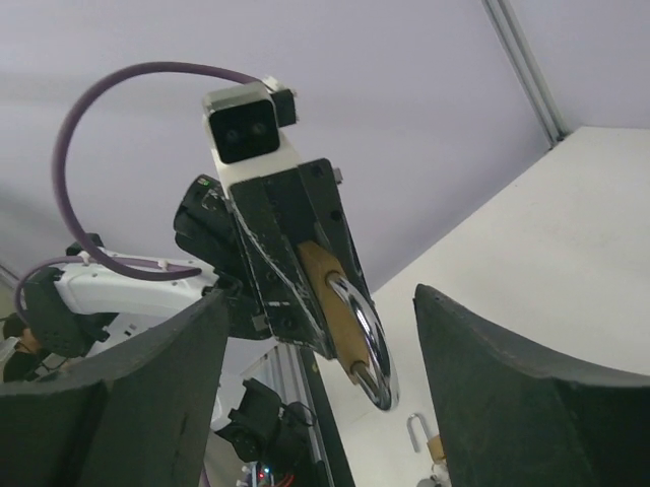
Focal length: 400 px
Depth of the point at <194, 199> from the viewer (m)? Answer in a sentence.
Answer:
The point at <194, 199> is at a depth of 0.313 meters.
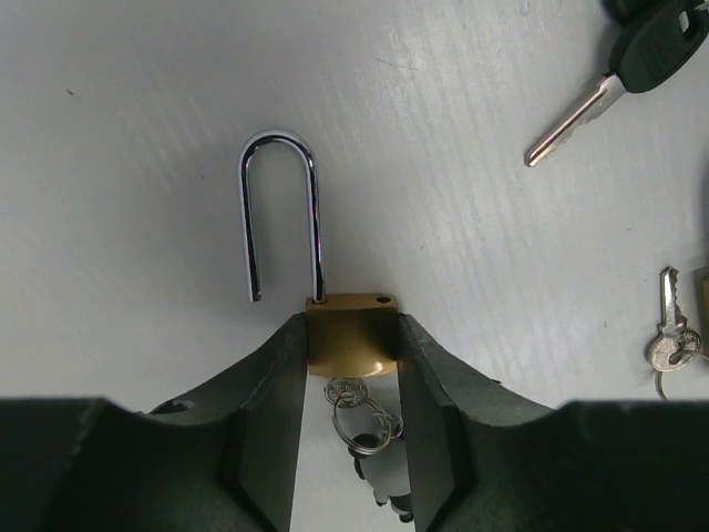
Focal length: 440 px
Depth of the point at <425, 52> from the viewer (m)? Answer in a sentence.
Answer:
The point at <425, 52> is at a depth of 0.117 meters.
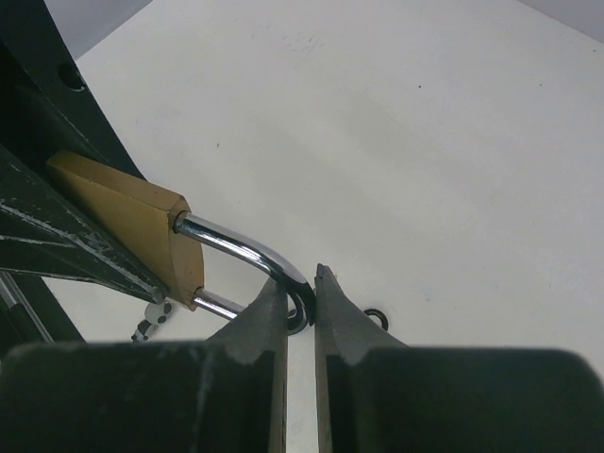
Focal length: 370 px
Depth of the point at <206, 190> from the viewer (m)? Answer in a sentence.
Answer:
The point at <206, 190> is at a depth of 0.460 meters.
